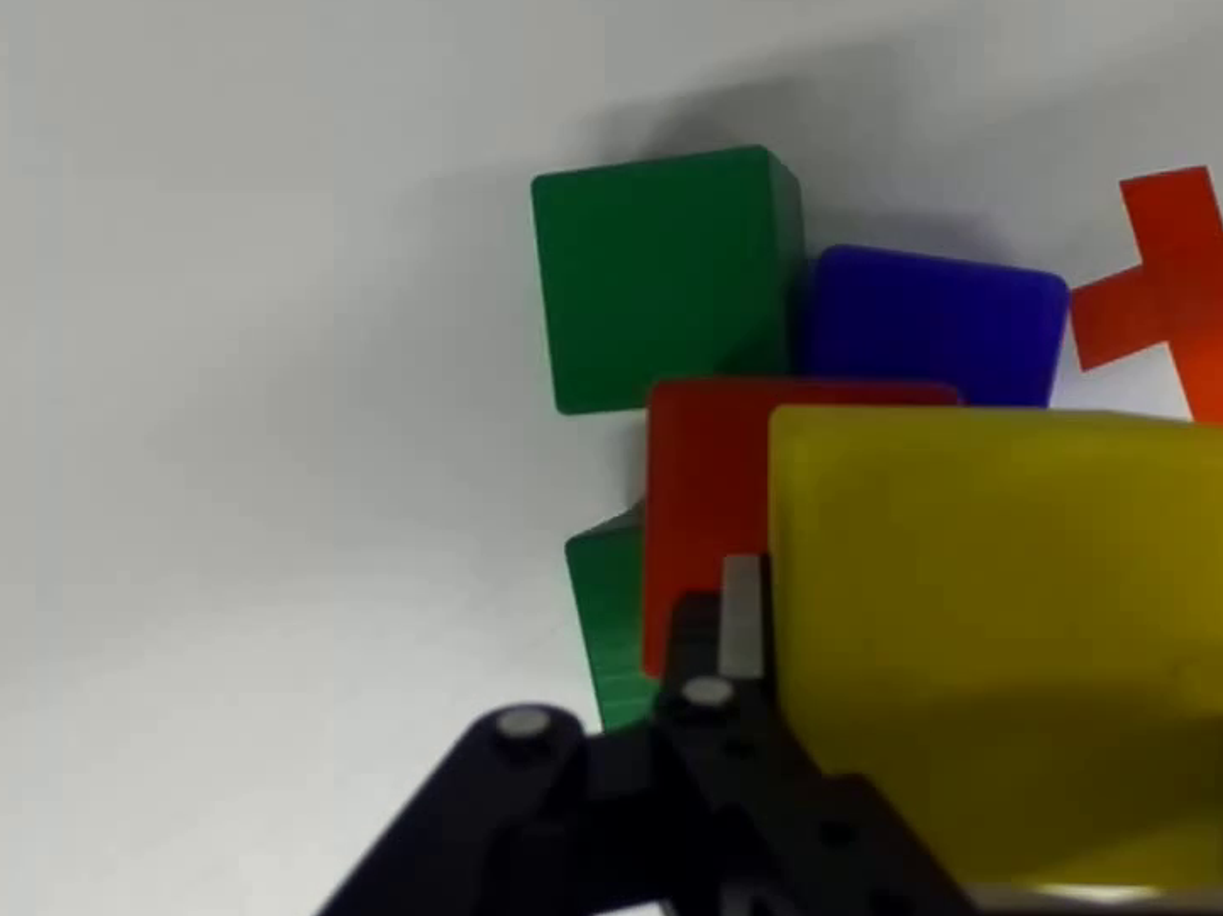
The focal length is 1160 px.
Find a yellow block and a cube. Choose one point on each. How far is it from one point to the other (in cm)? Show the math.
Yellow block: at (1015, 551), depth ≈ 12.7 cm
Cube: at (917, 317), depth ≈ 22.4 cm
Offset in the image plane ≈ 4.0 cm
Depth offset = 22.4 - 12.7 = 9.7 cm
Total distance = √(offset in the image plane² + depth offset²) = √(4.0² + 9.7²) = 10.5 cm
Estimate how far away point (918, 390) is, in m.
0.212
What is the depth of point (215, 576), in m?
0.319
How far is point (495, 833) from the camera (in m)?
0.102
